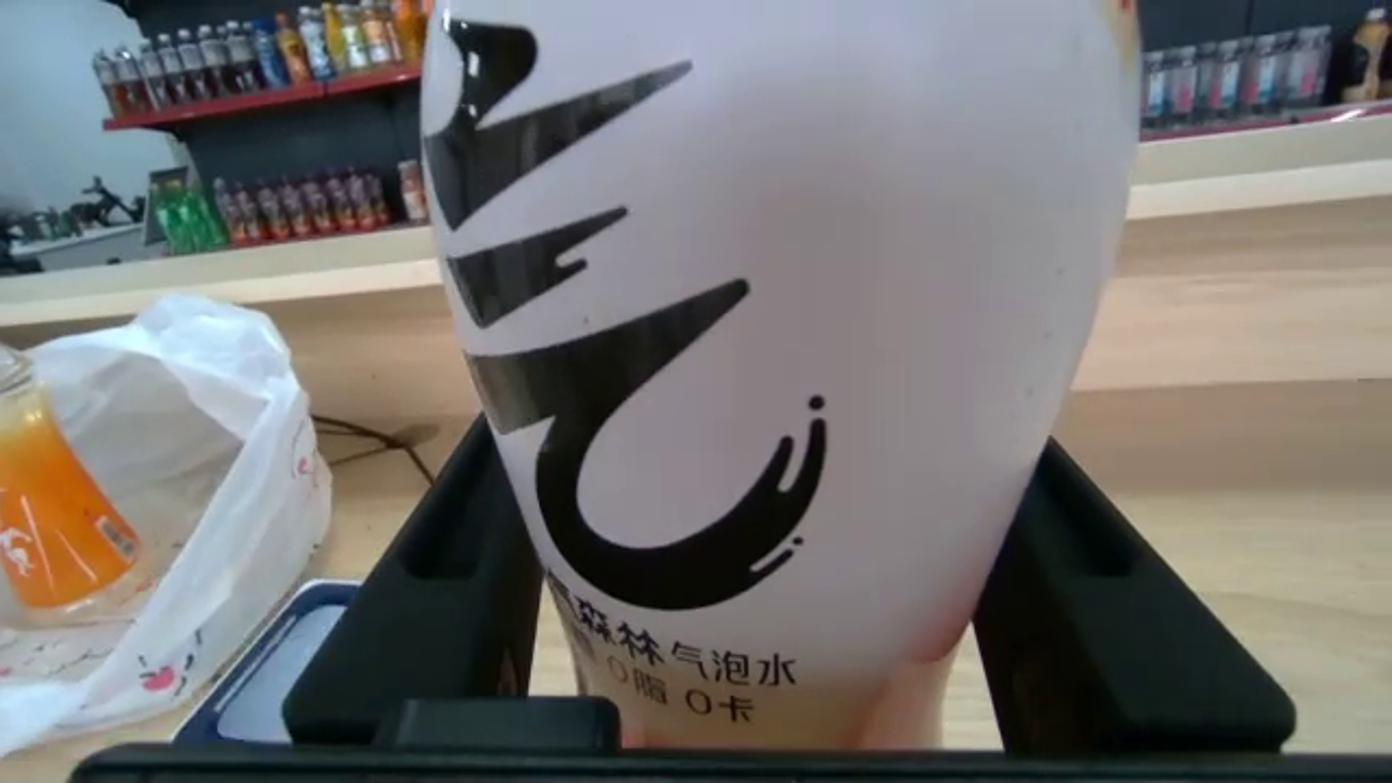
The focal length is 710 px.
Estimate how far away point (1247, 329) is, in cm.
47.5
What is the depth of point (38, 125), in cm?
333.9
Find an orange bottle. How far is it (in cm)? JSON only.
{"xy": [70, 544], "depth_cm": 45.9}
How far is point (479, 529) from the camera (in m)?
0.088
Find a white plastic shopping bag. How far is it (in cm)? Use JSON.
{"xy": [181, 403], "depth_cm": 53.9}
